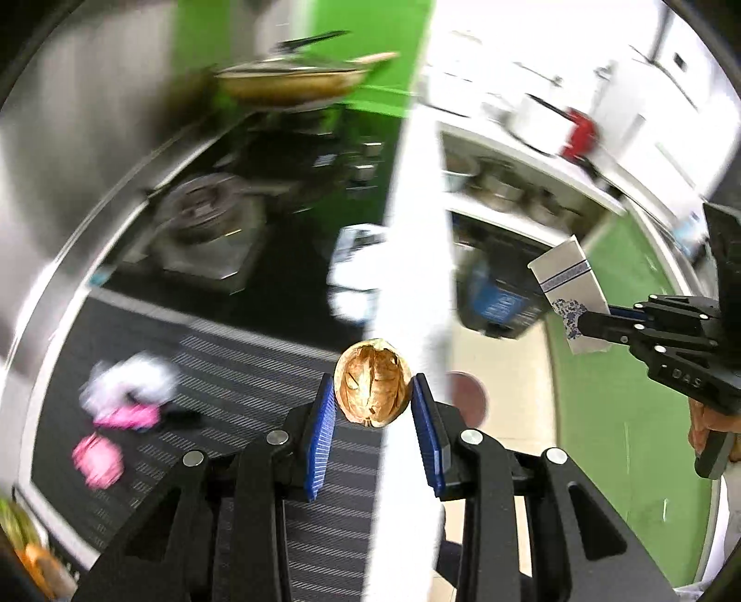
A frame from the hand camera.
<question>3 inches wide hole, the brown walnut shell pass or not</question>
<answer>Yes.</answer>
<question>I need to know which is nearer the camera, the brown walnut shell or the pink paper at x=142, y=412.</question>
<answer>brown walnut shell</answer>
